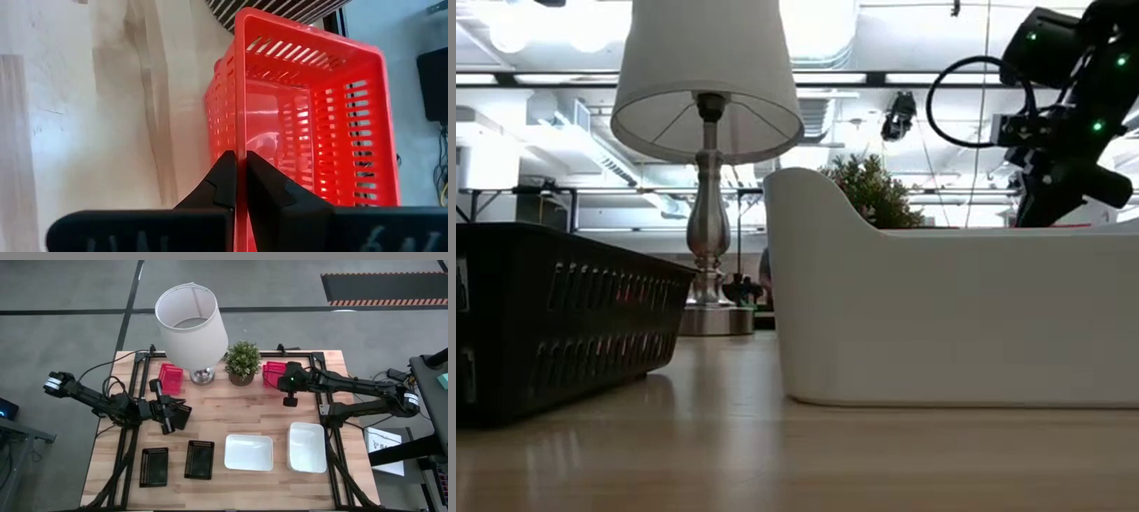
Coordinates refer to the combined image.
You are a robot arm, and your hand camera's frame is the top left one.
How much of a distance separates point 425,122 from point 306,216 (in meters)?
2.469

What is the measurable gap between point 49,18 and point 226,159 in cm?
17.6

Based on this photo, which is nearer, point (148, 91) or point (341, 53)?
point (341, 53)

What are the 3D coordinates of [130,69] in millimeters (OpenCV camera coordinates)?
(-76, -47, 187)

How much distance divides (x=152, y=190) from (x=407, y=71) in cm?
229.6

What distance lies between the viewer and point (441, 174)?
6.177 feet

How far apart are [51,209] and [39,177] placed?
0.024 m

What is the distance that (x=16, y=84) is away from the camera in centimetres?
15.4

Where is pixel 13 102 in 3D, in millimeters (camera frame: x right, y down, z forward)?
(-141, -16, 152)

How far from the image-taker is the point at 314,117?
189 mm

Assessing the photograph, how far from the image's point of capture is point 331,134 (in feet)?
0.582

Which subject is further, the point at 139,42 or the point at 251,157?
the point at 139,42

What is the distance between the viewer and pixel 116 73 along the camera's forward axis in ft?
0.598

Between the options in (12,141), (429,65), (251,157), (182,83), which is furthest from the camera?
(429,65)

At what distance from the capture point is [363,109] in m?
0.157

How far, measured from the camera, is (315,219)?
4.1 centimetres

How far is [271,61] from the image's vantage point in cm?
15.5

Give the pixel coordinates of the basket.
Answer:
(307, 133)
